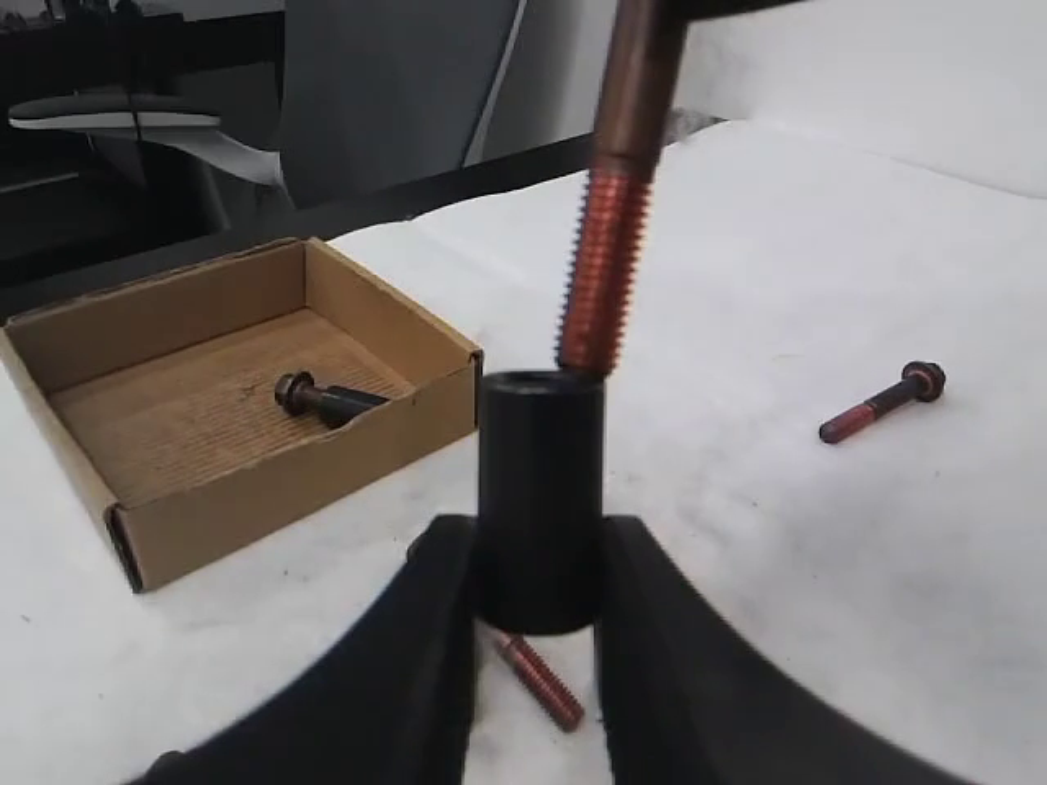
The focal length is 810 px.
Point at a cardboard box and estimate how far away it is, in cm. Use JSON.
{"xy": [278, 483], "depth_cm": 29.4}
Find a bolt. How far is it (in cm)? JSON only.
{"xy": [604, 278], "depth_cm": 11.8}
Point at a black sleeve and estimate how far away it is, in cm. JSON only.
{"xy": [542, 460], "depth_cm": 10.7}
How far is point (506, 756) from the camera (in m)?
0.231
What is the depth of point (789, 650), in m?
0.264
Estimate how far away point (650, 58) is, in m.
0.120
